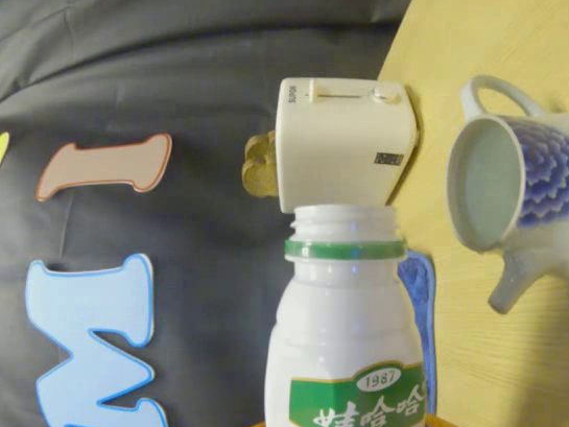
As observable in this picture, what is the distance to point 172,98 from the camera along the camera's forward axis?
0.573m

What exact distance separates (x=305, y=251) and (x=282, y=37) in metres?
0.610

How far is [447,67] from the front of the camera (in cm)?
29.7

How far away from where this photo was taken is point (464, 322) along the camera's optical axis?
25.3cm

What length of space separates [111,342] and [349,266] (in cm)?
48.3

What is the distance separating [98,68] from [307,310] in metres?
0.768

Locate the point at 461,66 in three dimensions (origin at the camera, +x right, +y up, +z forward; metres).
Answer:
(0.164, 0.178, 0.267)

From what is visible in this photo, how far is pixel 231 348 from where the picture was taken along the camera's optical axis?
41.7 centimetres

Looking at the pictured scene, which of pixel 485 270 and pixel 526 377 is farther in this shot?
pixel 485 270

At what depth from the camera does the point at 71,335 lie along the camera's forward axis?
425 mm

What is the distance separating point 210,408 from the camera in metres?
0.386

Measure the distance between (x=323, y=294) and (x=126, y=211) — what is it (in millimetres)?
499

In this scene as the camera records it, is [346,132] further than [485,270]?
Yes

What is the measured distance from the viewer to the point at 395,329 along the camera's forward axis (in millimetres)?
80

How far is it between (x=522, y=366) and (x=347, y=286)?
203 mm

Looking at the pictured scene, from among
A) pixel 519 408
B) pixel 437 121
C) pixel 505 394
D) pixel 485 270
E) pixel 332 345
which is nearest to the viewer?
pixel 332 345

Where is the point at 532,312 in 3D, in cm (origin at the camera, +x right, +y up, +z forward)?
(17.2, -7.1, 17.2)

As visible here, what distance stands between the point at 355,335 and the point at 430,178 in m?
0.306

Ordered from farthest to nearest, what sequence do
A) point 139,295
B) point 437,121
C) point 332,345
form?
point 139,295
point 437,121
point 332,345

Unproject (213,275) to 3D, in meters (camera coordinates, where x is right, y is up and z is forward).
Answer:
(-0.103, -0.096, 0.457)

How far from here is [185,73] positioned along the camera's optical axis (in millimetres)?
575

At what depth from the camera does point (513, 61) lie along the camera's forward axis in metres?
0.186

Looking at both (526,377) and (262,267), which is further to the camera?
(262,267)
